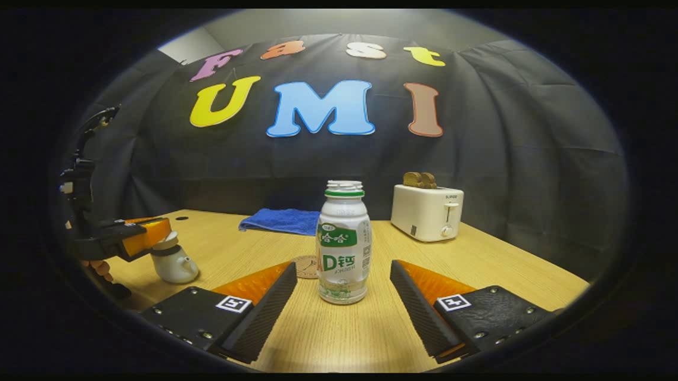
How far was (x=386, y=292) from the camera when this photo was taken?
228 millimetres

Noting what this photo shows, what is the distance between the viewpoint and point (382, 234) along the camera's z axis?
497 millimetres

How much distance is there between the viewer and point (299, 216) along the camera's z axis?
60.2cm

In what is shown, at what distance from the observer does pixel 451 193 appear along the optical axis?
1.287ft

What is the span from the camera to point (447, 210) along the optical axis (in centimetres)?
39.4

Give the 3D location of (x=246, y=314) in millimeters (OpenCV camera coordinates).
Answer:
(-43, 64, 66)

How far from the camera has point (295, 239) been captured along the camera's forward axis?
44.5 centimetres

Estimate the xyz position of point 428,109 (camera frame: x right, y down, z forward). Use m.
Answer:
(0.331, -0.353, 0.631)

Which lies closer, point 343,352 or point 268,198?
point 343,352

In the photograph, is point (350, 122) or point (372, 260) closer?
point (372, 260)

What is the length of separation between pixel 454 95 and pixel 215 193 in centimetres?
109.2

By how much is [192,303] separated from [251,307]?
0.105ft

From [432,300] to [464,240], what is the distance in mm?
435

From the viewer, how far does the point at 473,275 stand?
242 millimetres

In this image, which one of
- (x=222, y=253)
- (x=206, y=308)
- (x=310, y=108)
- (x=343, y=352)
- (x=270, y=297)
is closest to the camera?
(x=206, y=308)

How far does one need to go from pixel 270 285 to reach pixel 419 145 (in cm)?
68.6

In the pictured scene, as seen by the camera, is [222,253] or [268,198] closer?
[222,253]

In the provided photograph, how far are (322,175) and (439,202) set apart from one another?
1.330ft

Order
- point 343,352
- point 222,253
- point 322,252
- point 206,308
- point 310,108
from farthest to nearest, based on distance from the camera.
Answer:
point 310,108 → point 222,253 → point 322,252 → point 343,352 → point 206,308

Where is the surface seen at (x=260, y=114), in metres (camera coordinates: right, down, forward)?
(-0.294, -0.339, 0.658)

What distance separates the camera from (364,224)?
19.2cm

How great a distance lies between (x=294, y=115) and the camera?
25.39 inches

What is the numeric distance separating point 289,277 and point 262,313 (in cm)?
5.1
